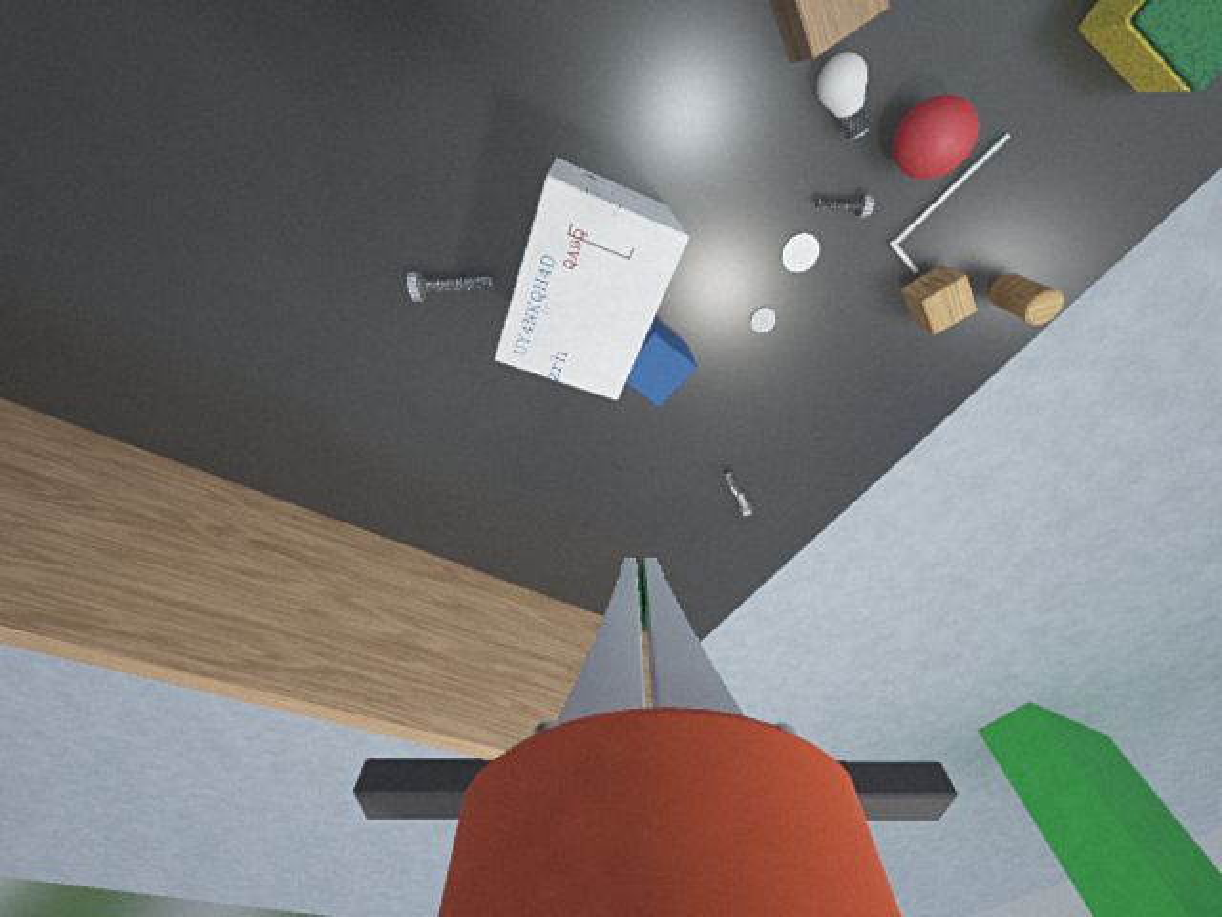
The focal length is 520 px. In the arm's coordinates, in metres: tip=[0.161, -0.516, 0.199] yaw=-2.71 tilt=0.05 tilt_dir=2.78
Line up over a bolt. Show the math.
Bolt: pixel (430, 285)
Spot straight below the gripper: (612, 320)
Error right in the image ≈ -0.121 m
Error up in the image ≈ -0.006 m, after correcting for the viewing angle (in raw pixels, the point is above the landing spot)
Image right, in the arm's axes = (cos(yaw), sin(yaw)) = (cos(-2.71), sin(-2.71)) = (-0.908, -0.418)
Image up, in the arm's axes = (-sin(yaw), cos(yaw)) = (0.418, -0.908)
Move = error right × image right + error up × image up = -0.121 × (-0.908, -0.418) + (-0.006) × (0.418, -0.908) = (0.107, 0.056) m
New position = tip + move = (0.161, -0.516) + (0.107, 0.056) = (0.268, -0.460) m
Distance to move = √(0.107² + 0.056²) = 0.121 m
Lined up before moving (within 0.02 m)? 0.121 ≥ 0.02, so no
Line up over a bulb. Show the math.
Bulb: pixel (844, 92)
Spot straight below the gripper: (612, 320)
Error right in the image ≈ 0.131 m
Error up in the image ≈ 0.107 m
Image right, in the arm's axes = (cos(yaw), sin(yaw)) = (cos(-2.71), sin(-2.71)) = (-0.908, -0.418)
Image up, in the arm's axes = (-sin(yaw), cos(yaw)) = (0.418, -0.908)
Move = error right × image right + error up × image up = 0.131 × (-0.908, -0.418) + 0.107 × (0.418, -0.908) = (-0.074, -0.152) m
New position = tip + move = (0.161, -0.516) + (-0.074, -0.152) = (0.087, -0.668) m
Distance to move = √((-0.074)² + (-0.152)²) = 0.169 m
Lined up before moving (within 0.02 m)? 0.169 ≥ 0.02, so no
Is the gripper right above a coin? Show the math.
Coin: pixel (762, 319)
Spot straight below the gripper: (612, 320)
Error right in the image ≈ 0.117 m
Error up in the image ≈ -0.032 m
Image right, in the arm's axes = (cos(yaw), sin(yaw)) = (cos(-2.71), sin(-2.71)) = (-0.908, -0.418)
Image up, in the arm's axes = (-sin(yaw), cos(yaw)) = (0.418, -0.908)
Move = error right × image right + error up × image up = 0.117 × (-0.908, -0.418) + (-0.032) × (0.418, -0.908) = (-0.120, -0.020) m
New position = tip + move = (0.161, -0.516) + (-0.120, -0.020) = (0.041, -0.536) m
Distance to move = √((-0.120)² + (-0.020)²) = 0.122 m
Lined up (within 0.02 m)? 0.122 ≥ 0.02, so no
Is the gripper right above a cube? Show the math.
Cube: pixel (661, 363)
Spot straight below the gripper: (612, 320)
Error right in the image ≈ 0.038 m
Error up in the image ≈ -0.051 m
Image right, in the arm's axes = (cos(yaw), sin(yaw)) = (cos(-2.71), sin(-2.71)) = (-0.908, -0.418)
Image up, in the arm's axes = (-sin(yaw), cos(yaw)) = (0.418, -0.908)
Move = error right × image right + error up × image up = 0.038 × (-0.908, -0.418) + (-0.051) × (0.418, -0.908) = (-0.056, 0.030) m
New position = tip + move = (0.161, -0.516) + (-0.056, 0.030) = (0.105, -0.486) m
Distance to move = √((-0.056)² + 0.030²) = 0.064 m
Lined up (within 0.02 m)? 0.064 ≥ 0.02, so no
